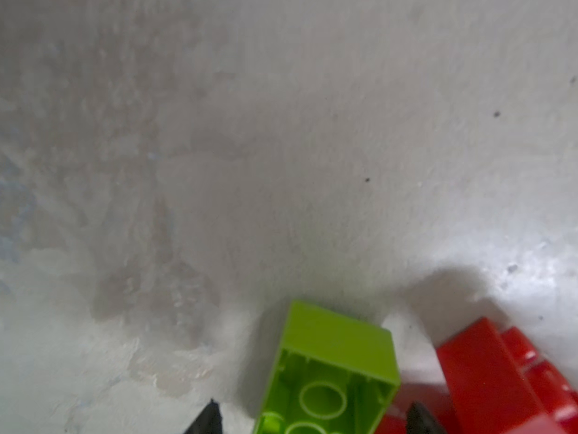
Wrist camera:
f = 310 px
If the red bricks at pixel (507, 403) were nudged toward the picture's centre line, which way would it travel, right or left?

left

Reading the picture like a line of English text, which of the red bricks at pixel (507, 403) or the green brick at pixel (333, 349) would you reach first?

the green brick

